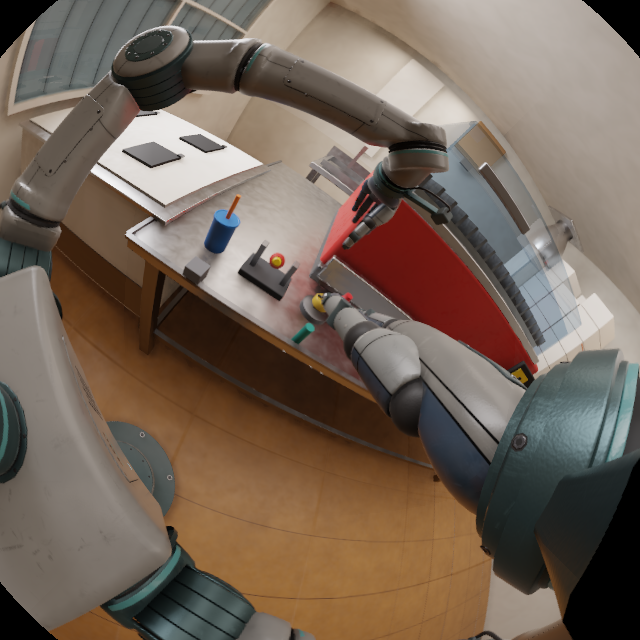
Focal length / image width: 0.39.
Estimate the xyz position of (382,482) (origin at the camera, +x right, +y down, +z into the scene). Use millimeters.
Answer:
(487, 1267, 1617)

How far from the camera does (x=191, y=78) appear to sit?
0.482 feet

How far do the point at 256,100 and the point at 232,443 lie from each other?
474.1 cm

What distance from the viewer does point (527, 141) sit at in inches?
79.07

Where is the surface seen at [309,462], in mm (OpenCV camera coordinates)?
(-67, 908, 1411)

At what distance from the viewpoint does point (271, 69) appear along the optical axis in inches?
6.21

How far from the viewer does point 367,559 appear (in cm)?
113.1

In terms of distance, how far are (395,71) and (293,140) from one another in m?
2.091

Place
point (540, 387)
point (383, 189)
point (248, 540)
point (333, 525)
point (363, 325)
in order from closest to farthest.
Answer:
1. point (540, 387)
2. point (363, 325)
3. point (383, 189)
4. point (248, 540)
5. point (333, 525)

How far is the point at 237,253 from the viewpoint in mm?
863

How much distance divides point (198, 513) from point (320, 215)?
1872 millimetres

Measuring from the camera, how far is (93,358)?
0.941 m

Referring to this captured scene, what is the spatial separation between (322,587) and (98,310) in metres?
2.146

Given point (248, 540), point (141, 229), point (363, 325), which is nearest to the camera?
point (363, 325)

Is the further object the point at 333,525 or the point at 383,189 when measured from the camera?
the point at 333,525

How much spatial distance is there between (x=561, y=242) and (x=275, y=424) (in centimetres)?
383.4

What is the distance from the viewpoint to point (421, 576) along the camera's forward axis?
1.173 metres

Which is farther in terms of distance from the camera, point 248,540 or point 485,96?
point 485,96

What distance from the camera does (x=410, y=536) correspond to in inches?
55.45

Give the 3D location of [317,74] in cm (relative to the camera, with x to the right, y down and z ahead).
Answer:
(-0.3, -25.6, 17.0)

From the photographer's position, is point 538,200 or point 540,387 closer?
point 540,387

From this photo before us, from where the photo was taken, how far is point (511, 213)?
2.248 ft

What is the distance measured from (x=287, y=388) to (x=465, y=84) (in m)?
4.605
